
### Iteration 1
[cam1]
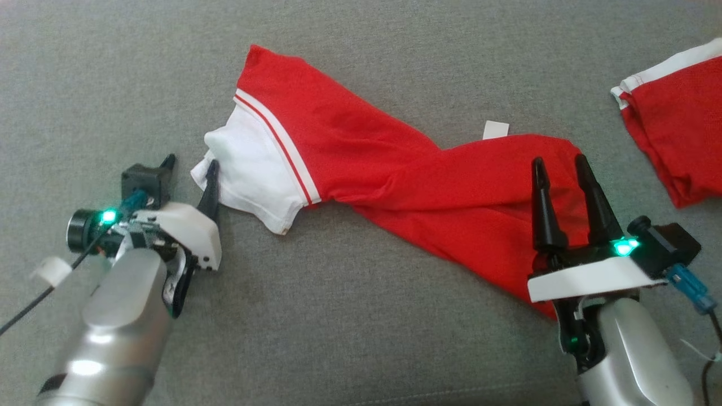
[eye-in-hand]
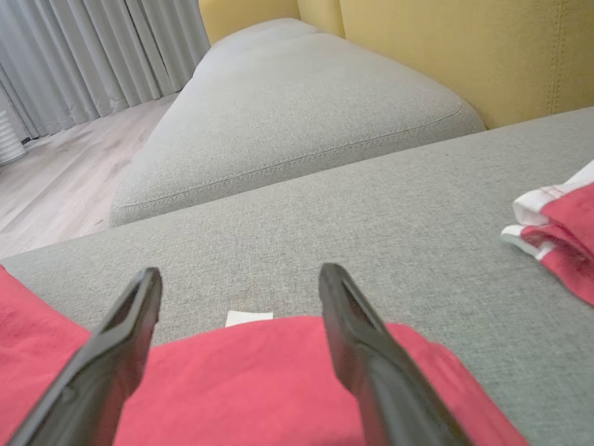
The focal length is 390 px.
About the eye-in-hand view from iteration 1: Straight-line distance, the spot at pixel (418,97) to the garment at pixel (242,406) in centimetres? 52.8 centimeters

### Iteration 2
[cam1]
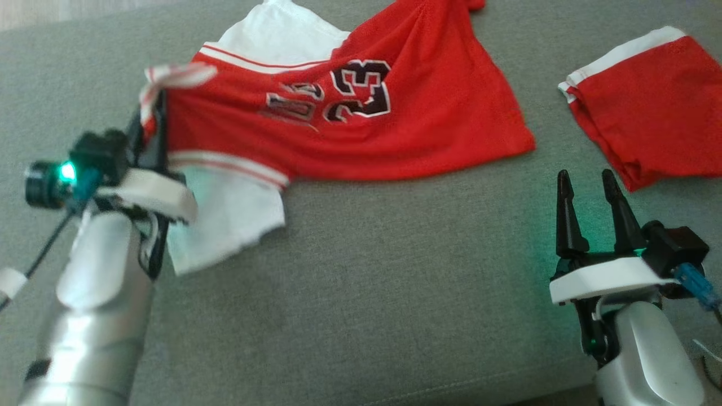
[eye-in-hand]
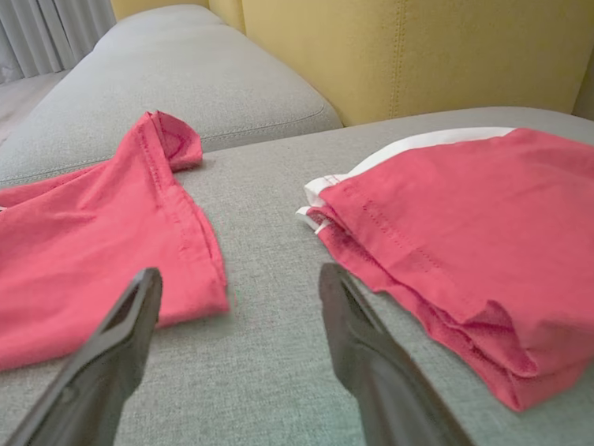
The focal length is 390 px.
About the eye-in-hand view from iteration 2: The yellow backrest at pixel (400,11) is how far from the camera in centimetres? 49.1 centimeters
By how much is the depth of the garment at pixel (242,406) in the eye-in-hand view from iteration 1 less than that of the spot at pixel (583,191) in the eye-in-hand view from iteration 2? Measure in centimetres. 6.1 centimeters
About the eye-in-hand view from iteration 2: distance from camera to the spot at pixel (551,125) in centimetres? 40.1 centimeters
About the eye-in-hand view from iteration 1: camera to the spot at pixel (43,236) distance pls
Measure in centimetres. 136.2 centimeters
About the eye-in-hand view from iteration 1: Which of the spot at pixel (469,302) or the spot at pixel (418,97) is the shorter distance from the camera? the spot at pixel (469,302)
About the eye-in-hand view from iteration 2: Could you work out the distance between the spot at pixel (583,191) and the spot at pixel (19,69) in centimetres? 388.9 centimeters
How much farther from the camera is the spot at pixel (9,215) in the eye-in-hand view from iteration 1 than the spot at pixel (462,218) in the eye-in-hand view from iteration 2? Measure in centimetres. 148.4 centimeters
